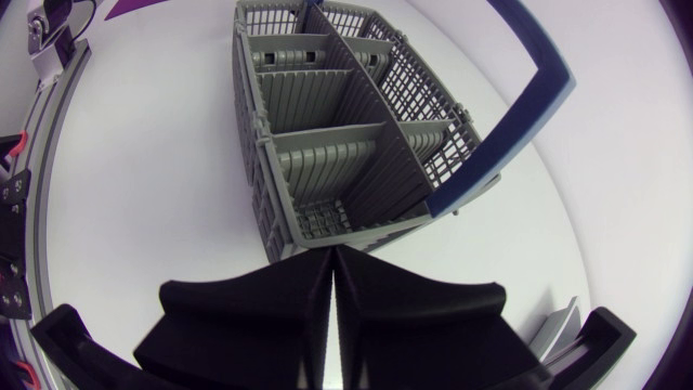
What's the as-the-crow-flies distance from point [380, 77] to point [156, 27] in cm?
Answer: approximately 41.2 centimeters
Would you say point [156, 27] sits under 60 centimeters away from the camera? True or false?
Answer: true
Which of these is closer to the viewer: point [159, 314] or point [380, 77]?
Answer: point [159, 314]
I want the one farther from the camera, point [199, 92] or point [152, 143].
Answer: point [199, 92]
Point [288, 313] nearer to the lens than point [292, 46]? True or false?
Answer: true
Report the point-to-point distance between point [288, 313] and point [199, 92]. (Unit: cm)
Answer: approximately 29.4 centimeters
